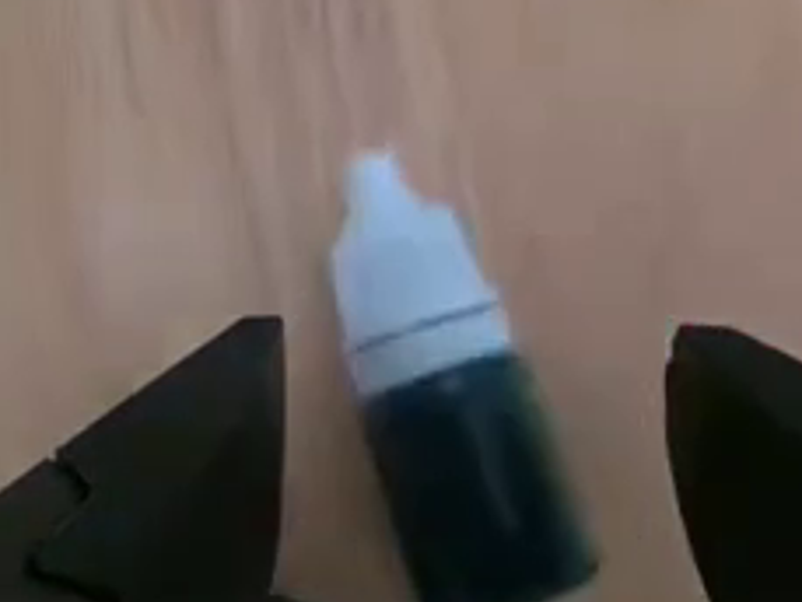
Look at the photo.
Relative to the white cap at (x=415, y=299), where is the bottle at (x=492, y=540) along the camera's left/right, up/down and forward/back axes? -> Right 7 millimeters, down 23 millimeters and back 6 millimeters.
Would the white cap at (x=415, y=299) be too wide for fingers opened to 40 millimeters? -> No.
